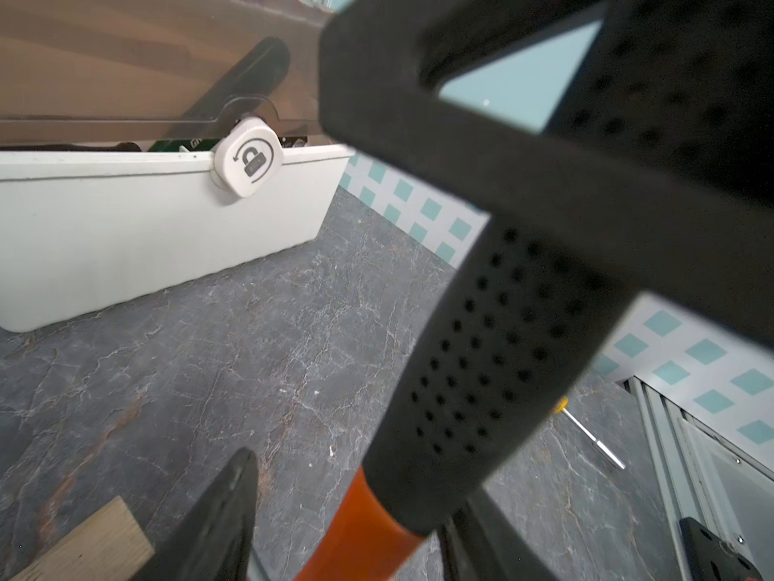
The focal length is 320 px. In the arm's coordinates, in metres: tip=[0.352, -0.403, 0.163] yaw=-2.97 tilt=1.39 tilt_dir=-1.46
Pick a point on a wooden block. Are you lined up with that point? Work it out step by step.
Wooden block: at (104, 549)
Where the gripper would land if lowered vertically: (342, 465)
Gap right in the image ≈ -0.075 m
Gap up in the image ≈ 0.002 m
Image right, in the arm's axes = (cos(yaw), sin(yaw)) = (cos(-2.97), sin(-2.97)) = (-0.985, -0.171)
Image up, in the arm's axes = (-sin(yaw), cos(yaw)) = (0.171, -0.985)
Move = gap right × image right + gap up × image up = -0.075 × (-0.985, -0.171) + 0.002 × (0.171, -0.985) = (0.074, 0.011) m
Goal = tip + move = (0.352, -0.403) + (0.074, 0.011) = (0.426, -0.392) m
Length of the move = √(0.074² + 0.011²) = 0.075 m
Lined up (within 0.02 m)? 0.075 ≥ 0.02, so no
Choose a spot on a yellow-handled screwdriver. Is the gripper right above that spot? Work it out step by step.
Yellow-handled screwdriver: at (614, 458)
Where the gripper would land if lowered vertically: (342, 465)
Gap right in the image ≈ 0.366 m
Gap up in the image ≈ 0.124 m
Image right, in the arm's axes = (cos(yaw), sin(yaw)) = (cos(-2.97), sin(-2.97)) = (-0.985, -0.171)
Image up, in the arm's axes = (-sin(yaw), cos(yaw)) = (0.171, -0.985)
Move = gap right × image right + gap up × image up = 0.366 × (-0.985, -0.171) + 0.124 × (0.171, -0.985) = (-0.339, -0.185) m
Goal = tip + move = (0.352, -0.403) + (-0.339, -0.185) = (0.013, -0.588) m
Length of the move = √((-0.339)² + (-0.185)²) = 0.386 m
Lined up (within 0.02 m)? 0.386 ≥ 0.02, so no
